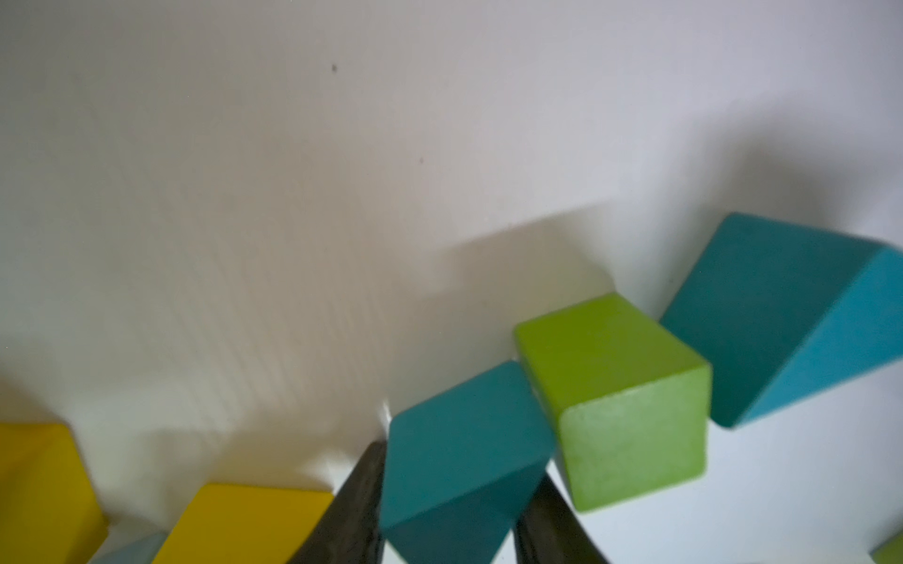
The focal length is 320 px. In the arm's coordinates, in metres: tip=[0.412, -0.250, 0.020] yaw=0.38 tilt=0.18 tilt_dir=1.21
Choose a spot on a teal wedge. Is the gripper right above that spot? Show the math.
Teal wedge: pixel (463, 439)
Spot straight below the gripper: (451, 459)
Gap right in the picture ≈ 0.001 m
Gap up in the picture ≈ 0.022 m
Picture right, in the arm's axes = (cos(yaw), sin(yaw)) = (cos(0.38), sin(0.38)) = (0.929, 0.371)
Picture up, in the arm's axes = (-sin(yaw), cos(yaw)) = (-0.371, 0.929)
Move = gap right × picture right + gap up × picture up = 0.001 × (0.929, 0.371) + 0.022 × (-0.371, 0.929) = (-0.007, 0.021) m
Target = tip + move = (0.412, -0.250) + (-0.007, 0.021) = (0.405, -0.229) m
Distance to move = √((-0.007)² + 0.021²) = 0.022 m
Lined up (within 0.02 m)? 0.022 ≥ 0.02, so no
